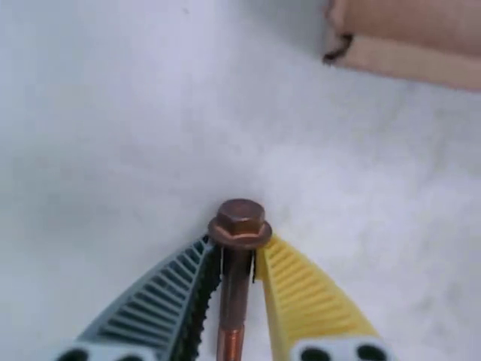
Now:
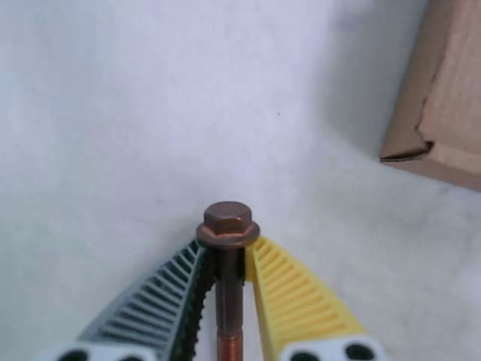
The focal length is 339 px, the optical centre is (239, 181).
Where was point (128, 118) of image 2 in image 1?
out of view
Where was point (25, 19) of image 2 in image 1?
out of view
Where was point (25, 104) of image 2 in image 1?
out of view
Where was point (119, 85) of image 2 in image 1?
out of view
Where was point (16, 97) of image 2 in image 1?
out of view
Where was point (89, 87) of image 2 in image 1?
out of view
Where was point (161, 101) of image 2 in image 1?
out of view
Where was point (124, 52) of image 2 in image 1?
out of view
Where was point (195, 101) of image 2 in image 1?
out of view
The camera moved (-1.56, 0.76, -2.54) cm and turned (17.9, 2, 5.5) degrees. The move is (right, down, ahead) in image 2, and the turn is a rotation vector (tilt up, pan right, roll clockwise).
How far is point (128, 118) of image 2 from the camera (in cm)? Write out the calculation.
Same point in image 1: out of view, so can't triangulate
Estimated depth ≈ 16.2 cm
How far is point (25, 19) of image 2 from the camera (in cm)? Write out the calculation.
Same point in image 1: out of view, so can't triangulate
Estimated depth ≈ 16.4 cm
